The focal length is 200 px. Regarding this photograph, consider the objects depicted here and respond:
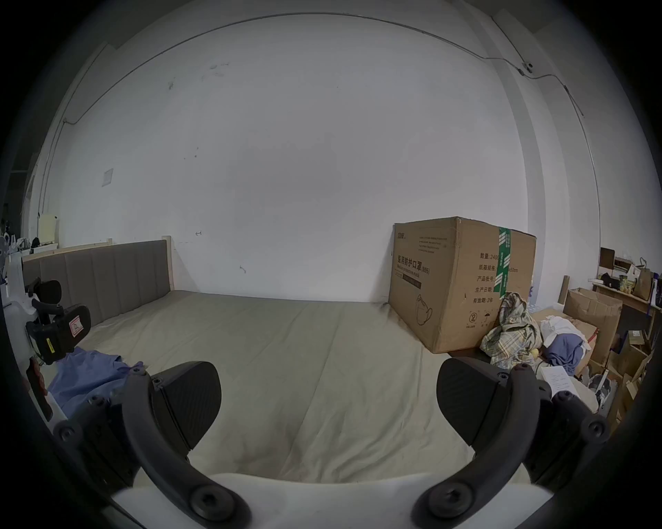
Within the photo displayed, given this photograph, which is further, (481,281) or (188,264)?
(188,264)

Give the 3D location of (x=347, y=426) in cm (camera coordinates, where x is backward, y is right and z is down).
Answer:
(-32.9, 3.6, 35.1)

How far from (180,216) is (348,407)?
1442mm

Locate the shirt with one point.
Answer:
(89, 373)

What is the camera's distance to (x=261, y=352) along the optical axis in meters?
0.587

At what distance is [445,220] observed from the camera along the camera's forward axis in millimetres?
612

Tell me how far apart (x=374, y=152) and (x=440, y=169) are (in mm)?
475

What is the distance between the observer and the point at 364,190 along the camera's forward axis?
110.5 cm

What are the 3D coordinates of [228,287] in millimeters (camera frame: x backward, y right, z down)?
(-1153, -668, 146)

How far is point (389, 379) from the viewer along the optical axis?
489mm

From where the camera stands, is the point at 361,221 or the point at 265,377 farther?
the point at 361,221

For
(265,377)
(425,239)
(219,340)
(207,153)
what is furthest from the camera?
(207,153)

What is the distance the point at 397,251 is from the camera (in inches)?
43.64

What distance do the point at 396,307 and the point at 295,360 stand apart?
0.687 m

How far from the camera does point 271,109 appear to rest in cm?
98.5

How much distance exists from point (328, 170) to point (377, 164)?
30.8cm

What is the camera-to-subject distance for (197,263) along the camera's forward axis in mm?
1120

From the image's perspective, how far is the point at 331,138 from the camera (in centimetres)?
104.2
